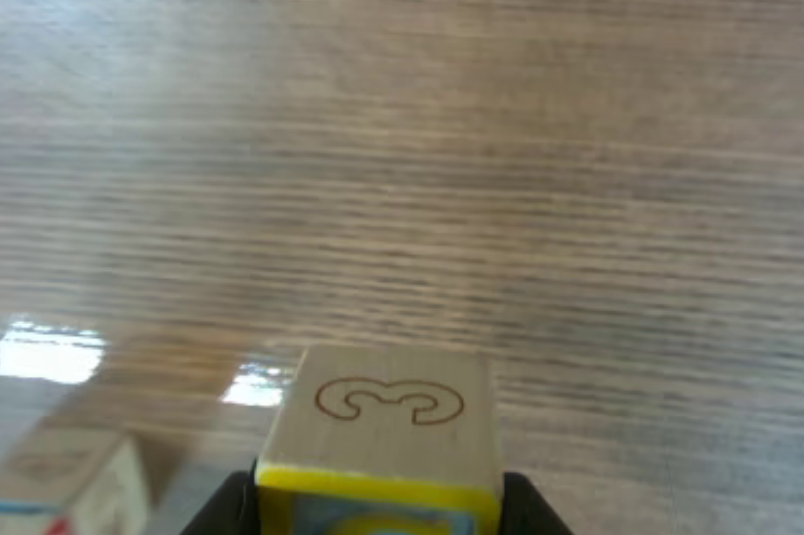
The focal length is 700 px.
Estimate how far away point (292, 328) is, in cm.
16.4
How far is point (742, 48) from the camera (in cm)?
12.9
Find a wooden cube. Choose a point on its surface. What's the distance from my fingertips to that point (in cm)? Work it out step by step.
Where the fingertips would meet: pixel (380, 507), depth ~ 9.5 cm
Wooden cube: pixel (380, 471), depth ~ 8.5 cm
Ahead = object depth - fingertip depth = 8.5 - 9.5 = -1.0 cm
Right of the fingertips ~ 0.0 cm
Down from the fingertips ~ -0.8 cm
Straight-line distance = sqrt(ahead**2 + right**2 + down**2) = sqrt((-1.0)**2 + 0.0**2 + (-0.8)**2) = 1.3 cm
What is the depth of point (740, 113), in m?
0.133
